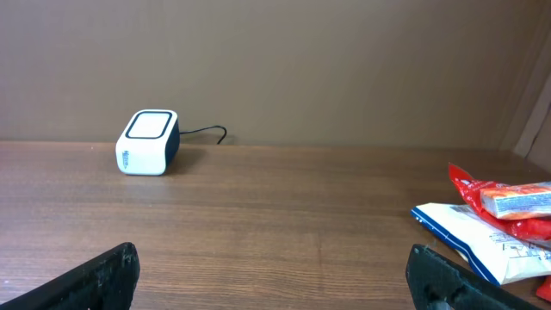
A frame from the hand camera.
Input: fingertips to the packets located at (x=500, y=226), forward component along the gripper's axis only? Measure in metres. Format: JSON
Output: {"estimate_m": 0.183}
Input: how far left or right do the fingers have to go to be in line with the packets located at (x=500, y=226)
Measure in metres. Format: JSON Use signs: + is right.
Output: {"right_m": 0.259}
